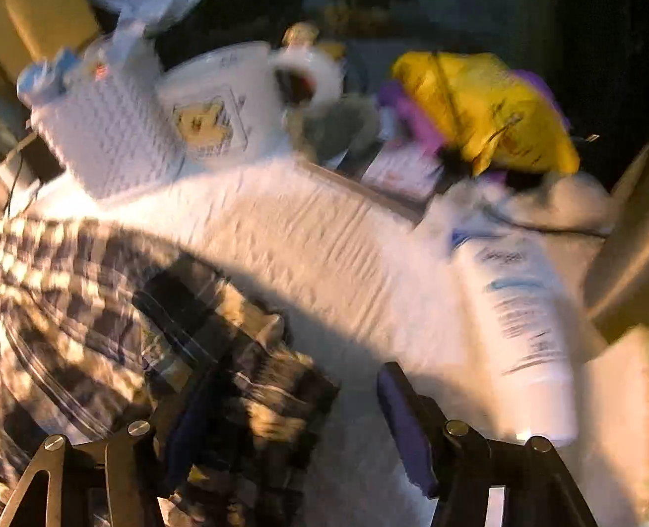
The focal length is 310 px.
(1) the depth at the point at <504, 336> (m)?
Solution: 0.105 meters
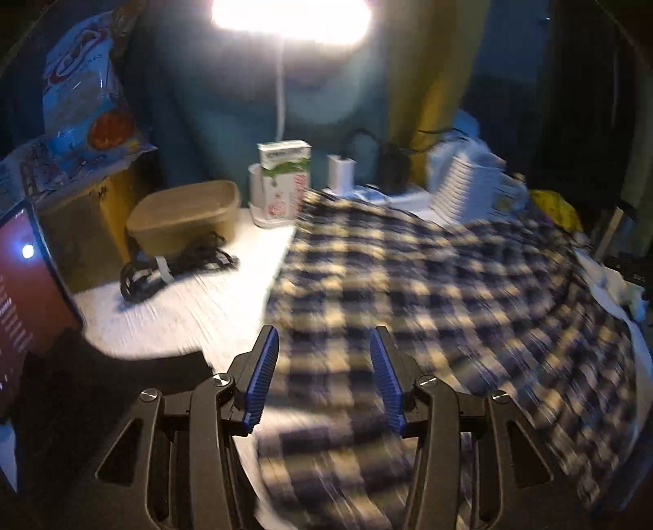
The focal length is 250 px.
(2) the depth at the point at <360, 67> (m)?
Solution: 0.240 meters
